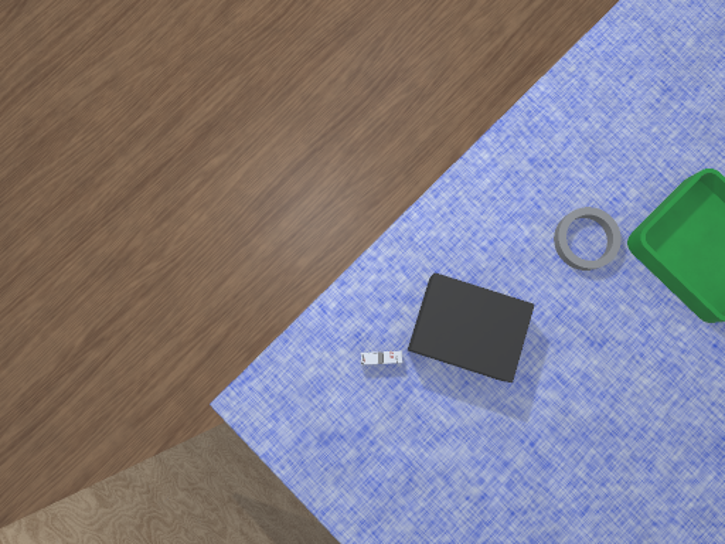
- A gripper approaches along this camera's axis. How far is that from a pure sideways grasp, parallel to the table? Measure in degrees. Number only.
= 82
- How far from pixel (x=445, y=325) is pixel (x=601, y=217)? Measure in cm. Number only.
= 32.2
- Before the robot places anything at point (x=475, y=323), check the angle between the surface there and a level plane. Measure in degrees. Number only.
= 0
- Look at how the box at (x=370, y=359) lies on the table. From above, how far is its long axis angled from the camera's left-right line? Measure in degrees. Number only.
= 3
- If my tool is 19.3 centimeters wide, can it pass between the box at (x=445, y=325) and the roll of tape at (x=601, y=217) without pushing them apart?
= No
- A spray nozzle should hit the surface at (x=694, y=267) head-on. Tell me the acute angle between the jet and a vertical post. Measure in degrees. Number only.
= 0
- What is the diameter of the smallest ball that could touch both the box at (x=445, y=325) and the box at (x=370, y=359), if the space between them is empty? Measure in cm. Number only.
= 1.0
